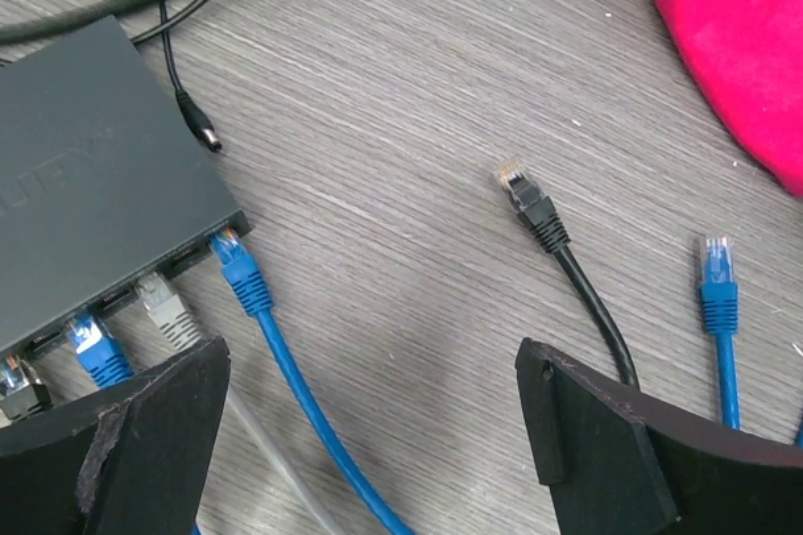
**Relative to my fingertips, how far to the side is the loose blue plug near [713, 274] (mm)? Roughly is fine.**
145 mm right.

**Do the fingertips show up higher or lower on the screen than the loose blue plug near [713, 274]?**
Lower.

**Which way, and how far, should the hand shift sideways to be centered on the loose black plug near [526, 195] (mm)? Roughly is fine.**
62 mm right.

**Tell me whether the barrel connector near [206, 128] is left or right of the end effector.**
Left.

